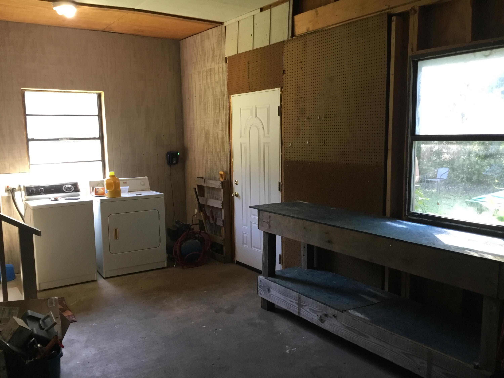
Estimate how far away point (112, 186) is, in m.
5.170
